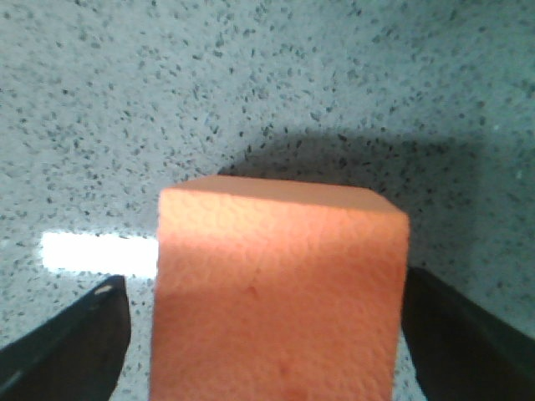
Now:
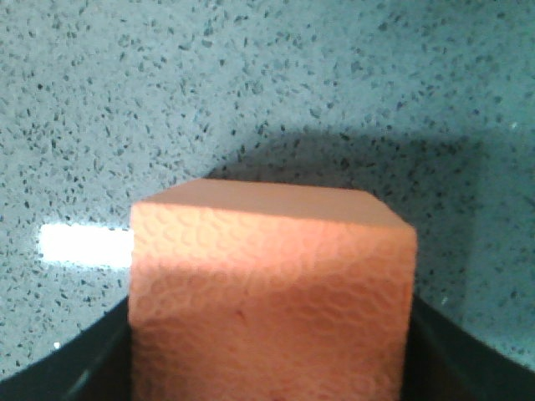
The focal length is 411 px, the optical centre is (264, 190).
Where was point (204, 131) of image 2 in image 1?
[214, 133]
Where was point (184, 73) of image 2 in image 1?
[197, 80]
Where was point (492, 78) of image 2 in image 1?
[475, 85]
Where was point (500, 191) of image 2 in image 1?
[485, 188]
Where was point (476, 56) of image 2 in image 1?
[460, 65]
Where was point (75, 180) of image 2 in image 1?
[95, 177]
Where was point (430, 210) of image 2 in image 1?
[421, 206]
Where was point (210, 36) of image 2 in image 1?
[221, 47]
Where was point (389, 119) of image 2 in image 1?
[382, 122]
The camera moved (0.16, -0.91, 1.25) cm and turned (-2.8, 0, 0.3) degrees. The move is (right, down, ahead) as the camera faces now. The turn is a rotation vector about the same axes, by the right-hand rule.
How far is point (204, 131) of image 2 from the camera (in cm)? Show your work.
Same point in image 1: (214, 133)
Lens distortion: small
Corrected for the turn = (214, 133) rotated by (2.8, 0, -0.3) degrees = (213, 113)
Shift in y = 113 − 131 = -18 px
Pixels from centre = 113 − 190 = -77 px
Depth = (focal length × move down − pixels from centre × move ahead) / shift = (411 × (-0.91) − (-77) × 1.25) / (-18) = (-374.01 − (-96.25)) / (-18) = -277.76 / (-18) = 15.4 cm
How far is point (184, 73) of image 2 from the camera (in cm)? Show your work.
Same point in image 1: (197, 80)
Lens distortion: small
Corrected for the turn = (197, 80) rotated by (2.8, 0, -0.3) degrees = (195, 59)
Shift in y = 59 − 73 = -14 px
Pixels from centre = 59 − 190 = -131 px
Depth = (focal length × move down − pixels from centre × move ahead) / shift = (411 × (-0.91) − (-131) × 1.25) / (-14) = (-374.01 − (-163.75)) / (-14) = -210.26 / (-14) = 15.0 cm
